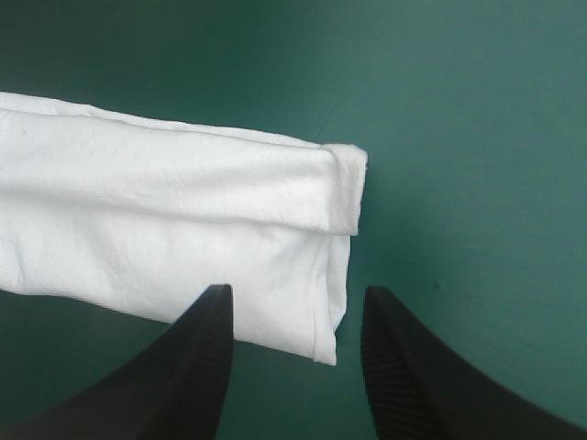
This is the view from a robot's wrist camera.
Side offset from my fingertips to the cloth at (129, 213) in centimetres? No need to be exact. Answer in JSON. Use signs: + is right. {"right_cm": -10}
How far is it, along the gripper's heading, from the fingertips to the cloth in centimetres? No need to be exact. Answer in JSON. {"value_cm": 15}
